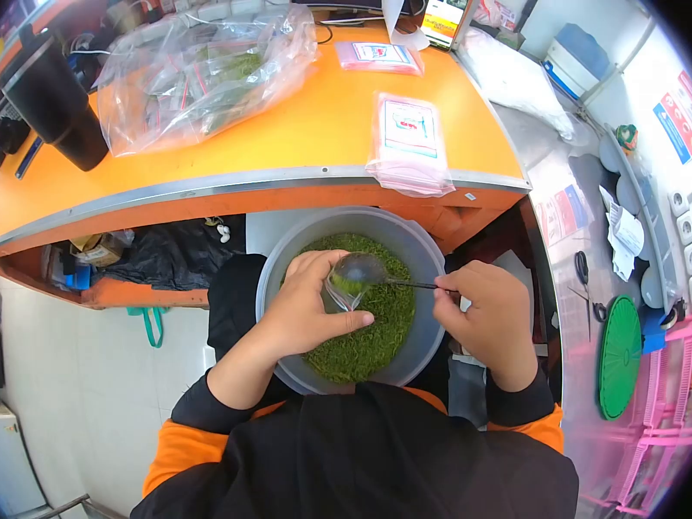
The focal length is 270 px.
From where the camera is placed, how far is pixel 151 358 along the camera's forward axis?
36.64 inches

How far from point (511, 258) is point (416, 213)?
1.078 ft

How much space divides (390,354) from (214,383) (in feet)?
0.866

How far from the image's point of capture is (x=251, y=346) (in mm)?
228

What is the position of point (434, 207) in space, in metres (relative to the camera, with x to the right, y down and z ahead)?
(0.128, -0.075, 0.364)

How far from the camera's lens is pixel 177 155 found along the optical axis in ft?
0.810

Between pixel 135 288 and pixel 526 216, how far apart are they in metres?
1.287

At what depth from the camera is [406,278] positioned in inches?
16.79

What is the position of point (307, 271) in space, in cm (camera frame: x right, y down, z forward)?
(-3.7, 1.1, 25.4)

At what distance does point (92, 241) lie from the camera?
0.668m

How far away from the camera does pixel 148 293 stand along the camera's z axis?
86.6 cm

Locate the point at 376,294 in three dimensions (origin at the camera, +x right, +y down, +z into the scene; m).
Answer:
(0.051, 0.058, 0.441)

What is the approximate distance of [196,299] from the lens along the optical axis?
34.11 inches

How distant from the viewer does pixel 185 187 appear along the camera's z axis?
9.81 inches

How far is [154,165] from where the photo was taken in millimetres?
242

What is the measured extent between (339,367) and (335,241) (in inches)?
8.09

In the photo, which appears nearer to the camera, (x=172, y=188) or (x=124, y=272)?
(x=172, y=188)

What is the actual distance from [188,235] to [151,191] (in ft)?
2.696

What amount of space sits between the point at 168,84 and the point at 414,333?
49.7cm
